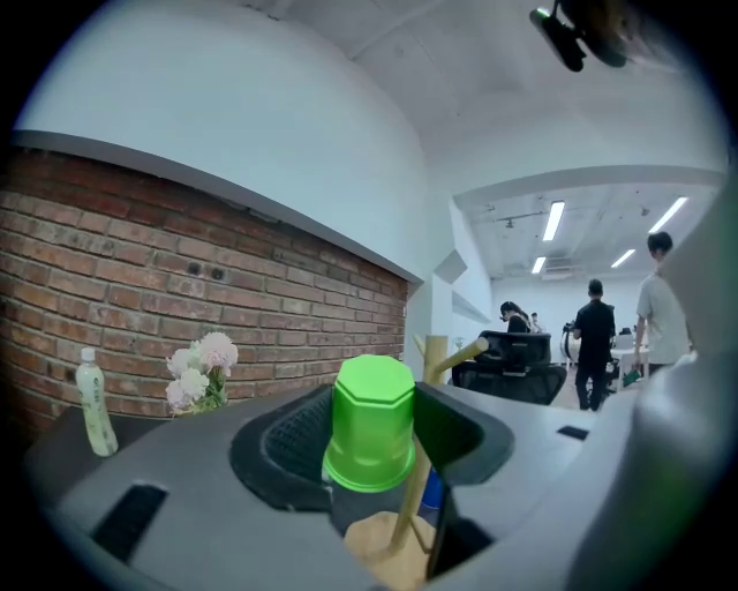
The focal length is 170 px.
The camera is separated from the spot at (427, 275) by 115 cm.
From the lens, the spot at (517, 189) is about 99 cm away.
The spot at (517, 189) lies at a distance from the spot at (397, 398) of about 169 cm.
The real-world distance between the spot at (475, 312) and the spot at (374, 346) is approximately 265 cm.
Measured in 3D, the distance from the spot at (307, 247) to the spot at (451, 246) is 89 cm.
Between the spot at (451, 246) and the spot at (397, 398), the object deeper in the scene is the spot at (451, 246).
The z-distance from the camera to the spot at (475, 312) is 282 cm.
